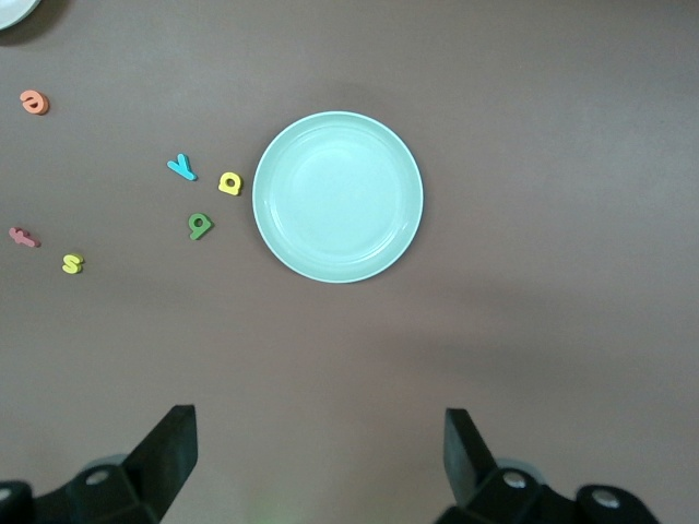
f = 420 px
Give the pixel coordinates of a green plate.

336,197

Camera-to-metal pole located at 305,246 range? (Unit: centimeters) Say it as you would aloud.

can't see any metal pole

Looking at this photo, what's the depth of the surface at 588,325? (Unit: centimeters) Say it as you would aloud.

fifty-five centimetres

